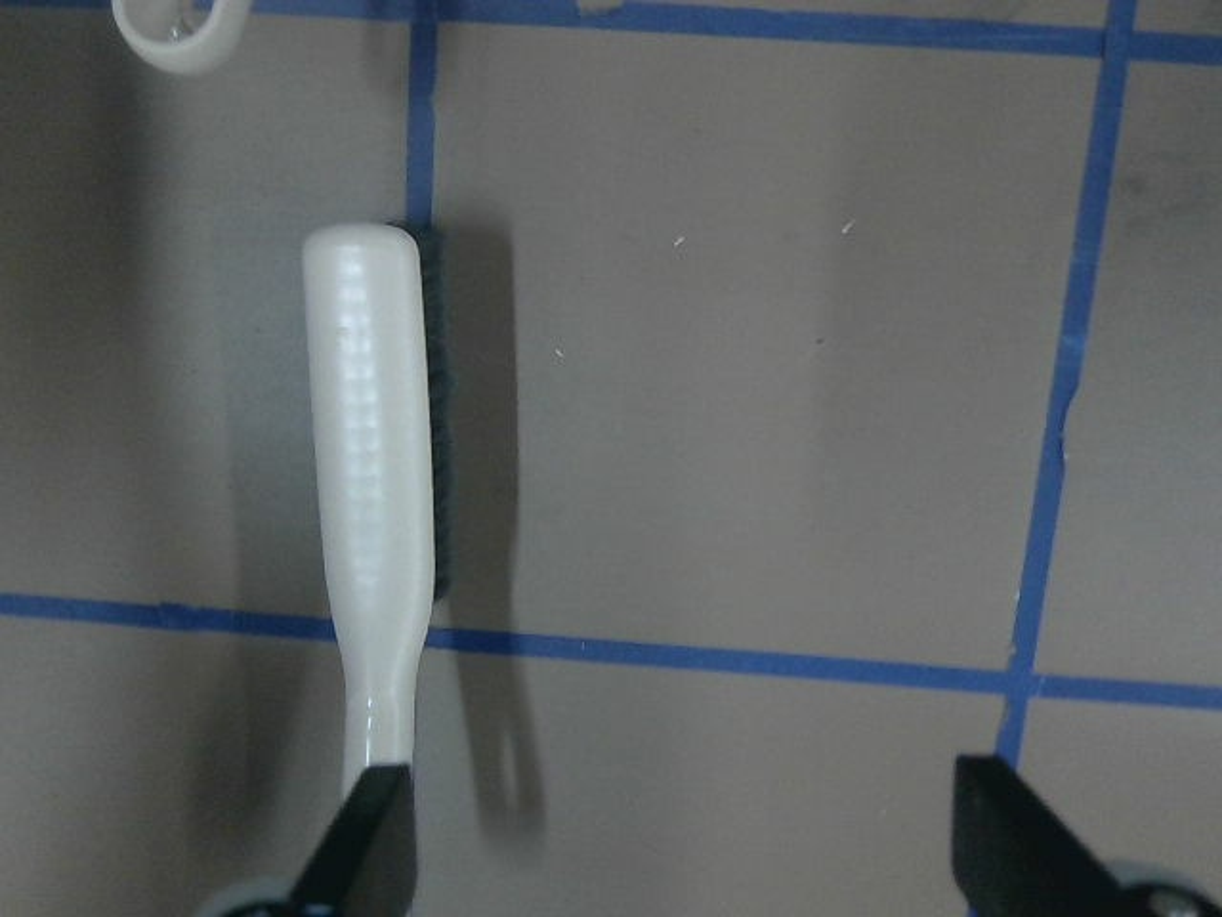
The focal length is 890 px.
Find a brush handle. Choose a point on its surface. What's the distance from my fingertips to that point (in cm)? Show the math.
Where the fingertips would meet: pixel (680, 780), depth: about 16.0 cm
Brush handle: pixel (363, 268), depth: about 27.9 cm
Ahead = object depth - fingertip depth = 27.9 - 16.0 = 11.9 cm
Right of the fingertips: about -9.1 cm
Down from the fingertips: about -11.8 cm
Distance = sqrt(ahead^2 + right^2 + down^2) = sqrt(11.9^2 + (-9.1)^2 + (-11.8)^2) = 19.1 cm
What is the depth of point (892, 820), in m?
0.37
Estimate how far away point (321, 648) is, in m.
0.36
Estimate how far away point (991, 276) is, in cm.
32.6
